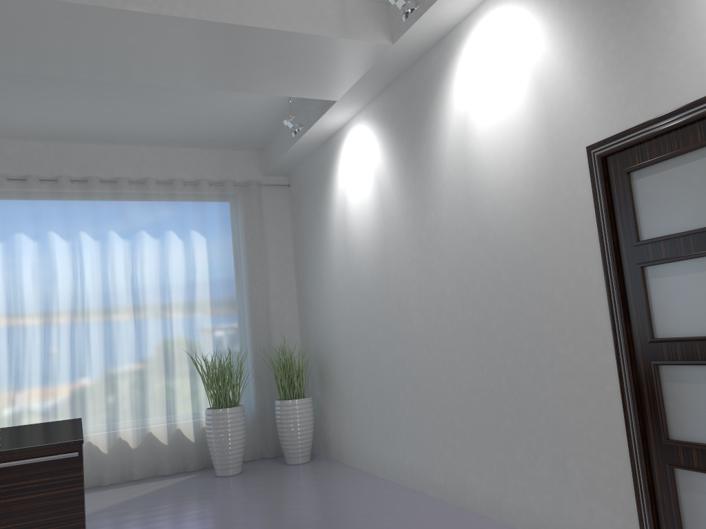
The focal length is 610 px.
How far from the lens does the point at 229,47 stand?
4.07 meters

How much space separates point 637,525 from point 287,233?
5102mm

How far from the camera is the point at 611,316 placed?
295cm

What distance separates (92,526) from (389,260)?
3.04 metres

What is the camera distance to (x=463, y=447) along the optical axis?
414cm

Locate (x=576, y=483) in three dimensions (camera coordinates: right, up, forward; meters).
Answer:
(1.17, -1.15, 3.21)

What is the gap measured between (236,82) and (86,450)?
154 inches

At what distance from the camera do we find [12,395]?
18.9 feet

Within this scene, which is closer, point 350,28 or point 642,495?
point 642,495

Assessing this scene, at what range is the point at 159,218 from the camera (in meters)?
6.56

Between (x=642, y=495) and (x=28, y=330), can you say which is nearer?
(x=642, y=495)

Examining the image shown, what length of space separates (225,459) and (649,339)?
4321 mm

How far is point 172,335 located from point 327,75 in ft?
11.0

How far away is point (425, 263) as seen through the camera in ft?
14.8

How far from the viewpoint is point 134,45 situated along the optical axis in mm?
3917

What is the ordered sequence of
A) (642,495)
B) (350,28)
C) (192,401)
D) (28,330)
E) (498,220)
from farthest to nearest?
(192,401) > (28,330) > (350,28) > (498,220) > (642,495)

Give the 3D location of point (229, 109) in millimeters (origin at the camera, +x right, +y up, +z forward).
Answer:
(-1182, 1494, 5875)

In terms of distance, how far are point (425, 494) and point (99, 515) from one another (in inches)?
102

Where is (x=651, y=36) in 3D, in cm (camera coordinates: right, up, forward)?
(132, 101, 271)

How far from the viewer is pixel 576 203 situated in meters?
3.14

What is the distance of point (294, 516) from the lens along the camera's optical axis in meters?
4.33

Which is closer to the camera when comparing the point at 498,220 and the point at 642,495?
the point at 642,495

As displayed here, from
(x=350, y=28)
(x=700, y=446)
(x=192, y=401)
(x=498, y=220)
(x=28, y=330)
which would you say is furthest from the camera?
(x=192, y=401)
